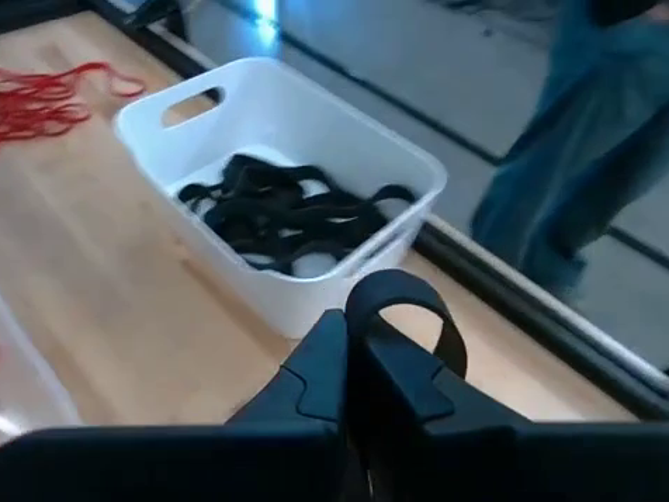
Question: Camera distance of point column 411, row 59 (m)? A rough figure will do.
Answer: 2.3

Question: Tell me how far into the scene point column 517, row 63 sits, measured from the camera. Use m. A rough figure will do.
Answer: 2.4

Question: In this picture, how far from the camera is point column 637, row 336 (m)? A rough figure will do.
Answer: 1.4

Question: Is it more than 2 metres from the camera to point column 257, row 26?
Answer: yes

